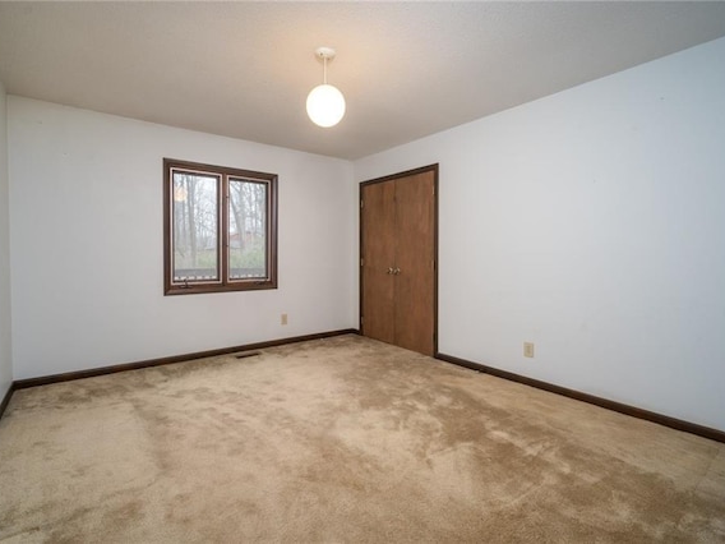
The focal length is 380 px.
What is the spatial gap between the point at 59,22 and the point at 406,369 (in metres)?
3.62

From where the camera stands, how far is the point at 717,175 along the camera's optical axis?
2.42 metres

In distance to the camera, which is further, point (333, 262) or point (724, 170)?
point (333, 262)

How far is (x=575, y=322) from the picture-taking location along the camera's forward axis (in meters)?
3.09

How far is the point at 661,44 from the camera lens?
8.02 ft

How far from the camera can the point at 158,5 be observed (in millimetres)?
1983

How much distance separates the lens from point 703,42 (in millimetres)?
2444

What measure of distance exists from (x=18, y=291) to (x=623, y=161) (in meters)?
4.87

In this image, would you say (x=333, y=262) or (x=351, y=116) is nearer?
(x=351, y=116)

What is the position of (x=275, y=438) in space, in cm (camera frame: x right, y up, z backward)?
(-54, -102, -231)

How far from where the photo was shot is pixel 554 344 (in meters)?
3.22

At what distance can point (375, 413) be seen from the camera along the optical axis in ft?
8.85

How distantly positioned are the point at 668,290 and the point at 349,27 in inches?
105

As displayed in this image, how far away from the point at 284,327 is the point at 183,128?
251cm

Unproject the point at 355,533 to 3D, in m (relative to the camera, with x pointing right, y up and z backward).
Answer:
(-0.03, -1.06, -1.54)

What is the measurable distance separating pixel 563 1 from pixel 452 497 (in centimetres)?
256

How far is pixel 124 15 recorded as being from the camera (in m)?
2.06

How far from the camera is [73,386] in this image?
10.3 ft

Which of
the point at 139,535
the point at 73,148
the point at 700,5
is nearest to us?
the point at 139,535

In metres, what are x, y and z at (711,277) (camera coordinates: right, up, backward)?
(2.17, -0.04, -2.45)

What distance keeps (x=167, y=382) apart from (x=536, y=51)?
381cm

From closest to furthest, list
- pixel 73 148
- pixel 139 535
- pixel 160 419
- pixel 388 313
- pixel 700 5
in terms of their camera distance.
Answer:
pixel 139 535, pixel 700 5, pixel 160 419, pixel 73 148, pixel 388 313

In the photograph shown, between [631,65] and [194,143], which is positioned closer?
[631,65]
